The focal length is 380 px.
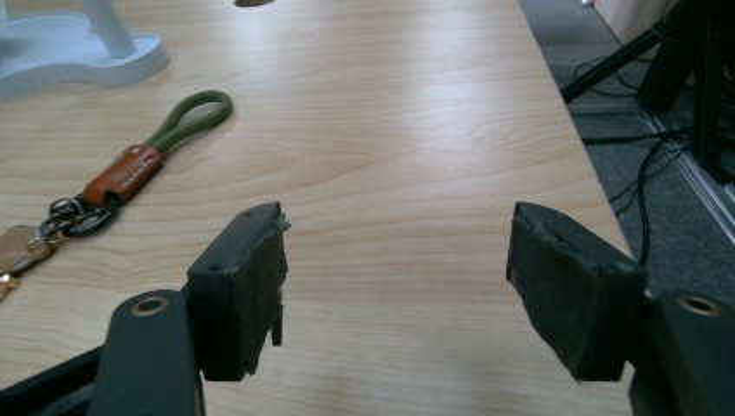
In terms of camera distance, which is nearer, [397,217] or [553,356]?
[553,356]

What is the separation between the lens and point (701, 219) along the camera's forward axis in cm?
95.0

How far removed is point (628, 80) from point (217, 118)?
5.202ft

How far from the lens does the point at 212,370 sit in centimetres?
7.1

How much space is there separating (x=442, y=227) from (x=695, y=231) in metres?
1.096

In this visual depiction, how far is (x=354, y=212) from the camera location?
17.3cm

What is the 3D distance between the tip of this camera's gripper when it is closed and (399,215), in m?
0.056

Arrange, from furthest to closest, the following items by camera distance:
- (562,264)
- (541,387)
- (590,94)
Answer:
(590,94), (541,387), (562,264)

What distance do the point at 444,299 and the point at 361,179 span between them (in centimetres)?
7.5

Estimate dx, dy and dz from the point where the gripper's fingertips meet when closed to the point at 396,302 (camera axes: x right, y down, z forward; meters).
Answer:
(0.002, 0.029, 0.028)

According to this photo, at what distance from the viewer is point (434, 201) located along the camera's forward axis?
0.172 meters

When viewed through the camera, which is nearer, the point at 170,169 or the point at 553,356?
the point at 553,356

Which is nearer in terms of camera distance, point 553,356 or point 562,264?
point 562,264

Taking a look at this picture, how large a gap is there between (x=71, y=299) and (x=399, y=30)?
27.6cm

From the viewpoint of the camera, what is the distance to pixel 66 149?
0.233 meters

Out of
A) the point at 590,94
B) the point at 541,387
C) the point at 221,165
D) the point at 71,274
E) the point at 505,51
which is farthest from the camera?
the point at 590,94

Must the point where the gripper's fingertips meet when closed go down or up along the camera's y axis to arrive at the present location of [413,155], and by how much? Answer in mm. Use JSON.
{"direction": "up", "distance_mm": 34}

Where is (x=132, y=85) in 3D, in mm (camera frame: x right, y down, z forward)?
(-177, -92, 284)

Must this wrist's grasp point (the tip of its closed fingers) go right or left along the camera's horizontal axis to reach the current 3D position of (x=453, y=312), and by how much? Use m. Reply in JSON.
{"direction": "right", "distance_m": 0.022}

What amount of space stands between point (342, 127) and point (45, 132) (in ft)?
0.663

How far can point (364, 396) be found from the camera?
0.119 meters

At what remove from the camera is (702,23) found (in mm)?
987

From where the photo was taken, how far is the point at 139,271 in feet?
0.529

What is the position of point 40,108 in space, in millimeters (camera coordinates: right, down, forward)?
(-238, -72, 273)

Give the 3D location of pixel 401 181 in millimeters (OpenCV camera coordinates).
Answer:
(17, -13, 184)

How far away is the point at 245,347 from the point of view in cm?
7.1

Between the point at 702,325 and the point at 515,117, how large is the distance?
0.169 meters
